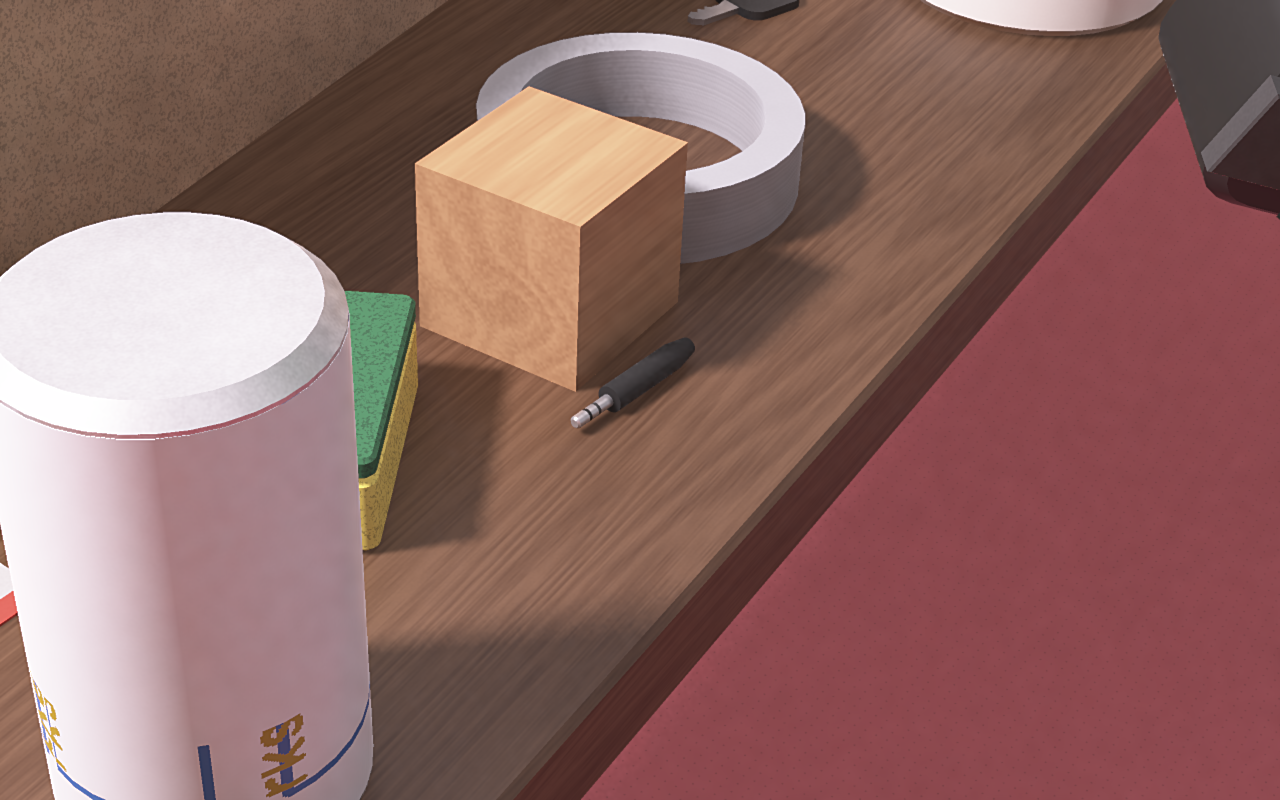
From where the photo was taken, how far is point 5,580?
0.476 metres

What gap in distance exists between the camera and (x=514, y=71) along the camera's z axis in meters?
0.634

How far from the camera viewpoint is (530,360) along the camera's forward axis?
0.547 meters

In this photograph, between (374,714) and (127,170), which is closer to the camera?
(374,714)

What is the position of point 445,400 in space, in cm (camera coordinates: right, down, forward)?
(-5.1, 0.0, 53.9)

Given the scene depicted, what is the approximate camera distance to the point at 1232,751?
61.77 inches

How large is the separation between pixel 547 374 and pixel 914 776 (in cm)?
105.6

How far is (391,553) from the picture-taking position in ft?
1.607

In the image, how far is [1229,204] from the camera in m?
2.216

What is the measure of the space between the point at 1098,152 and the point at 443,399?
25.8 centimetres

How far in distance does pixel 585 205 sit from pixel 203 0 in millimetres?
152

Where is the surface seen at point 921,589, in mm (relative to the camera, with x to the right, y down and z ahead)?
(235, 158, 1702)

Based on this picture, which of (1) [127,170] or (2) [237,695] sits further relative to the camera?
(1) [127,170]

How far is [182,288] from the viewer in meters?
0.361

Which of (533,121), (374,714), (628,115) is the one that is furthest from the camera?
(628,115)

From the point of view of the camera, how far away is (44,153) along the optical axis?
553 millimetres

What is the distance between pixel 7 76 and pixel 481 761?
0.745 feet
